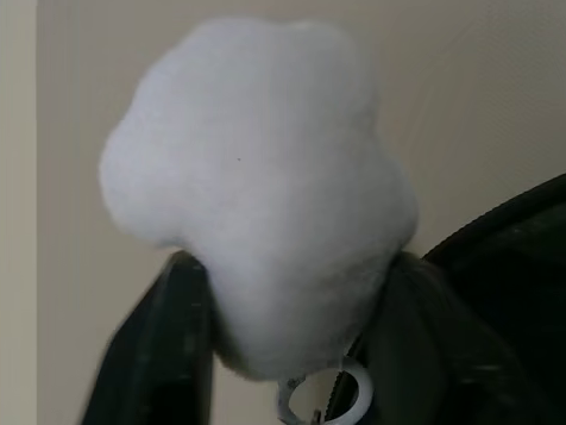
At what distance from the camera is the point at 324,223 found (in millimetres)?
74

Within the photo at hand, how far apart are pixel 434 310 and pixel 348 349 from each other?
23 mm

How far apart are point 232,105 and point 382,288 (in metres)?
0.041

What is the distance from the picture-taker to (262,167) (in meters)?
0.074

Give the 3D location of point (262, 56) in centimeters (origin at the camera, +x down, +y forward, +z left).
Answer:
(-2.7, 8.0, 0.4)

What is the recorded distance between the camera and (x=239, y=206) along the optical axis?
0.074m

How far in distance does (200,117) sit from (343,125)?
24 millimetres

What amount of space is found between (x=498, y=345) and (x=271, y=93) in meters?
0.053

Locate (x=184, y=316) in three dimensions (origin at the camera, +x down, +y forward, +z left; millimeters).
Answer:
(15, 67, 14)

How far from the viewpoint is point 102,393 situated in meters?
0.066

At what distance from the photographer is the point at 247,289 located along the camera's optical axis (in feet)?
0.246

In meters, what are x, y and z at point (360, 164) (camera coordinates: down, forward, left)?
(-0.008, 0.078, -0.013)

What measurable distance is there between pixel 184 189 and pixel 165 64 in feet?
0.082

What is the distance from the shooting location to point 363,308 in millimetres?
83

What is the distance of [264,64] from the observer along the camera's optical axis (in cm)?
7.9

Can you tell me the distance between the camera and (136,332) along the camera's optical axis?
6.7 cm

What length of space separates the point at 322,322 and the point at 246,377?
0.019 metres

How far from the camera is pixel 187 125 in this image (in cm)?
7.7
